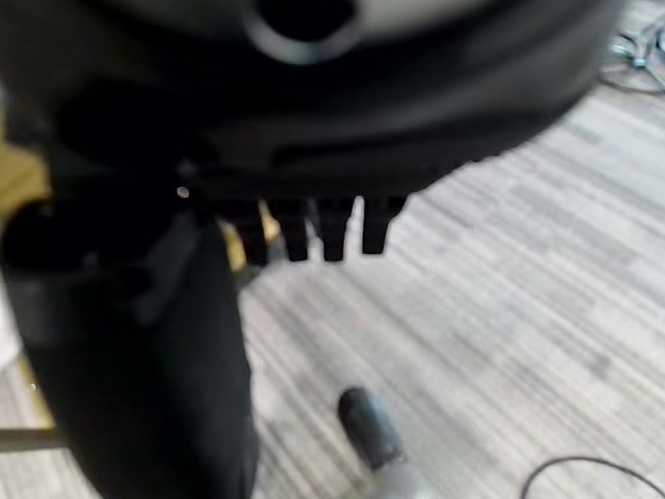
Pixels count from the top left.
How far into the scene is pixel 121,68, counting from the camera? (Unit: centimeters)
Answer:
4.6 centimeters.
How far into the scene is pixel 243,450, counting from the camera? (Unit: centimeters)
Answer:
10.1 centimeters.
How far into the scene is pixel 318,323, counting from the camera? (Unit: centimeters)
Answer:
58.1 centimeters.
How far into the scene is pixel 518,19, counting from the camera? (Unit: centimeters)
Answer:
4.4 centimeters.
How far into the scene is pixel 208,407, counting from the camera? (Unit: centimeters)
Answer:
8.1 centimeters.
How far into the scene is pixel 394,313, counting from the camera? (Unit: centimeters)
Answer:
56.6 centimeters.
